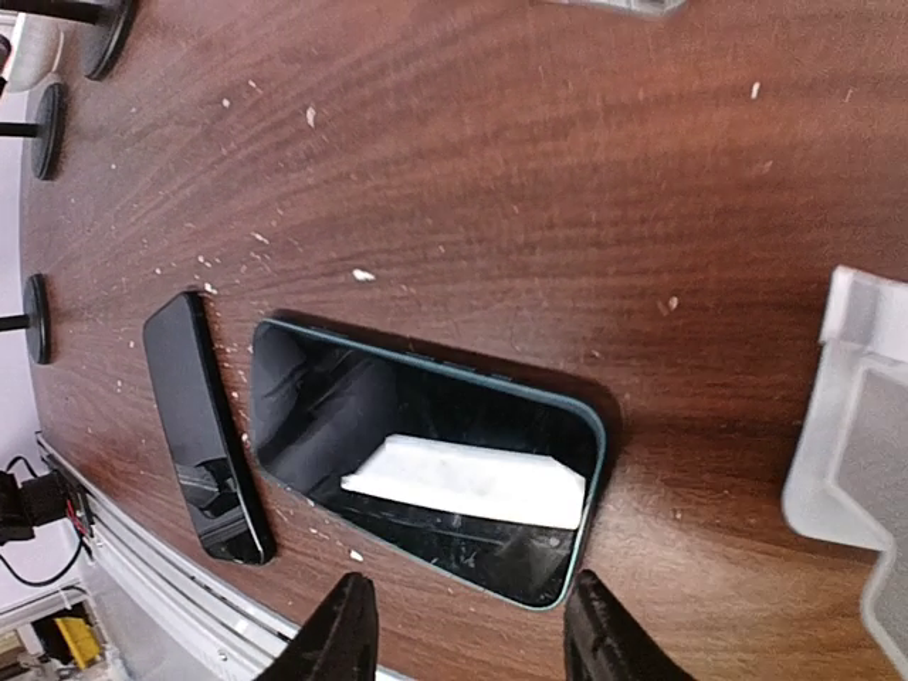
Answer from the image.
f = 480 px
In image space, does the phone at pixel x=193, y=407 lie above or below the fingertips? In the image, the phone at pixel x=193, y=407 is above the fingertips.
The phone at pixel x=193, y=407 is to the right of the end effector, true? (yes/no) no
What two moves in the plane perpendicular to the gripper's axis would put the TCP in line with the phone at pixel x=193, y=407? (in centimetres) Go 14.1cm left and 3.6cm down.
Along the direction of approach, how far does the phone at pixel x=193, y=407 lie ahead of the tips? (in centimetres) 12.6cm along the approach axis.
